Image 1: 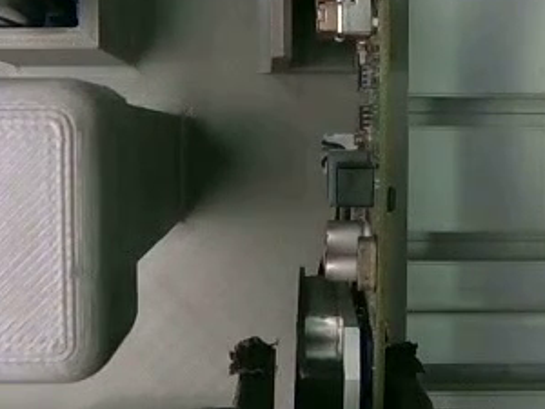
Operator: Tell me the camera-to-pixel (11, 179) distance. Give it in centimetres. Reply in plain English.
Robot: About 6 cm from the camera.
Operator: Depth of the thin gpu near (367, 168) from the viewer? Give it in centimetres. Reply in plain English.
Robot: Roughly 13 cm from the viewpoint.
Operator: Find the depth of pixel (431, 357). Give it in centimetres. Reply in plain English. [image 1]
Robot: 22 cm.
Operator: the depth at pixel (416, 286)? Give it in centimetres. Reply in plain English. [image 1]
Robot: The depth is 21 cm.
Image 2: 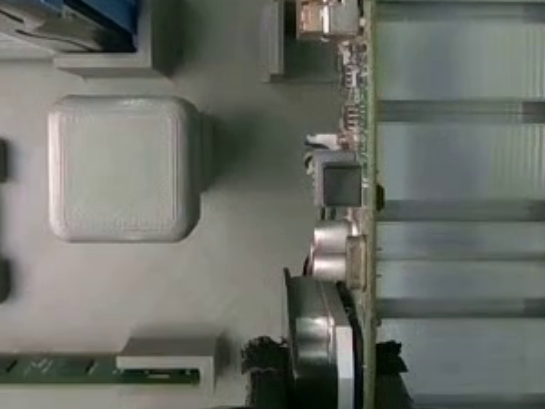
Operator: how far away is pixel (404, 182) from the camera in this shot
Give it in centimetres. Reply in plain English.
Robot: The depth is 29 cm.
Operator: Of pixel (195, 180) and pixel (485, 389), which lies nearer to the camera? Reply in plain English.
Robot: Going with pixel (195, 180).
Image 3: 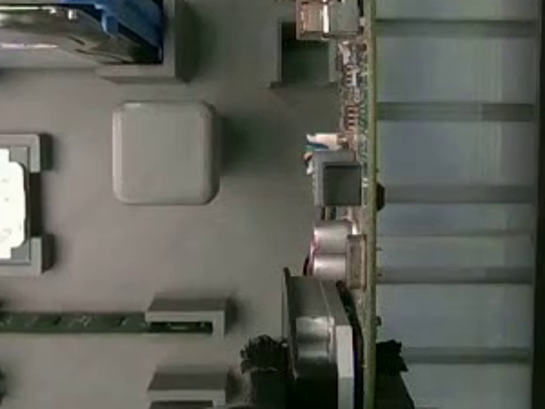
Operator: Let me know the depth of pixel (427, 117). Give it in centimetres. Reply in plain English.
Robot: I'd say 34 cm.
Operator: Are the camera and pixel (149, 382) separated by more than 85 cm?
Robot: No.
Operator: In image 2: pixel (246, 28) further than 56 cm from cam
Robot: No.
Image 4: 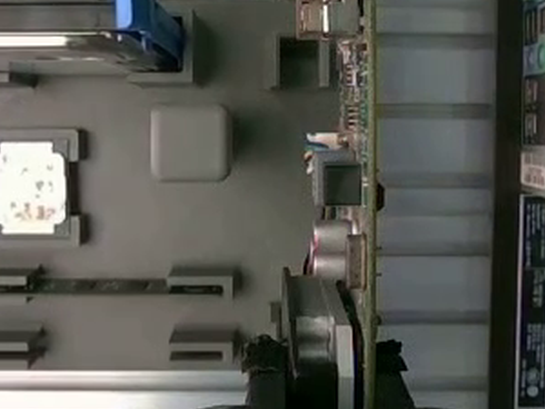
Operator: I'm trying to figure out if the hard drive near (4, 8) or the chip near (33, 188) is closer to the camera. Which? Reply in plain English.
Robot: Looks like the hard drive.
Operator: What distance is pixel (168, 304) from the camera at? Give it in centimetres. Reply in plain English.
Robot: Its depth is about 41 cm.
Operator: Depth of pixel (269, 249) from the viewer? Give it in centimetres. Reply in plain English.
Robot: That's 41 cm.
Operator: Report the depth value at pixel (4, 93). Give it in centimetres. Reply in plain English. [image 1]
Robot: 6 cm from the camera.
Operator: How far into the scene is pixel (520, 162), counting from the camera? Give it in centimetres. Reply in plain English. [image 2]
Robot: Somewhere near 28 cm.
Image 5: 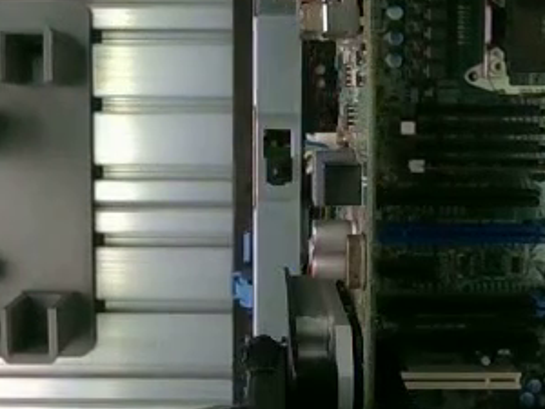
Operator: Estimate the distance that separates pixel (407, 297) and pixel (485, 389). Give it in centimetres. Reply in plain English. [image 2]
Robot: 5 cm
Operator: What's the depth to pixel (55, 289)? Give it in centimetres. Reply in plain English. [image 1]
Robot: Close to 7 cm.
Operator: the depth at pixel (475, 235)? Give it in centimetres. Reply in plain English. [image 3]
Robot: Roughly 35 cm.
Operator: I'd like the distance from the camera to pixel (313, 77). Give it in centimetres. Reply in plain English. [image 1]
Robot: Somewhere near 20 cm.
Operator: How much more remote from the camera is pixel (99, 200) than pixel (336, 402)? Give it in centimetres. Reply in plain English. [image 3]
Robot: The gap is 21 cm.
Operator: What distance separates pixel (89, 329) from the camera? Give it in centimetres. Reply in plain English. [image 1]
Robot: Approximately 7 cm.
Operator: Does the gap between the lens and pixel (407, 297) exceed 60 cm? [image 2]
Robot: No.
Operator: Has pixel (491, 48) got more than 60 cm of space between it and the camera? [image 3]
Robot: No.
